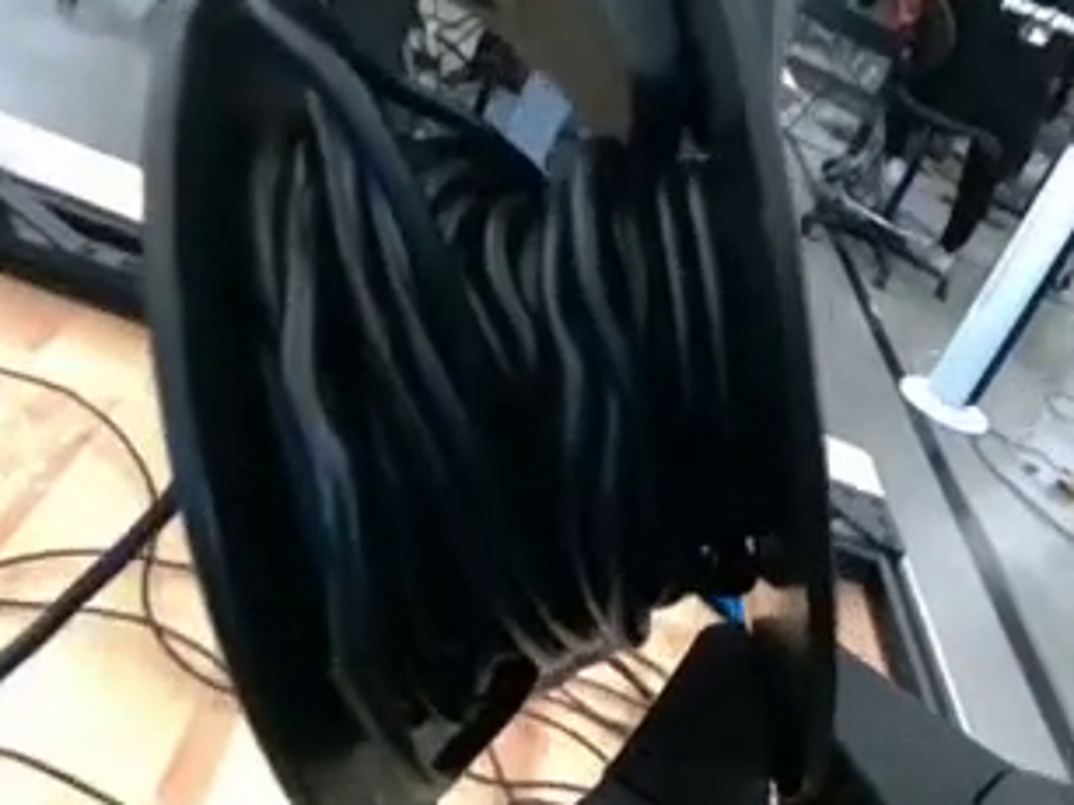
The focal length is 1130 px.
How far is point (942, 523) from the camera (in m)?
2.745
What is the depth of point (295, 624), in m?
0.092
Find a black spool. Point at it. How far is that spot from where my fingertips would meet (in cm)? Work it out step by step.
Where the fingertips would meet: pixel (766, 687), depth: about 10.9 cm
Black spool: pixel (386, 677), depth: about 9.6 cm
Forward = object depth - fingertip depth = 9.6 - 10.9 = -1.3 cm
Right of the fingertips: about -3.4 cm
Down from the fingertips: about -0.3 cm
Straight-line distance = sqrt(forward^2 + right^2 + down^2) = sqrt((-1.3)^2 + (-3.4)^2 + (-0.3)^2) = 3.7 cm
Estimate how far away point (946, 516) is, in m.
2.763
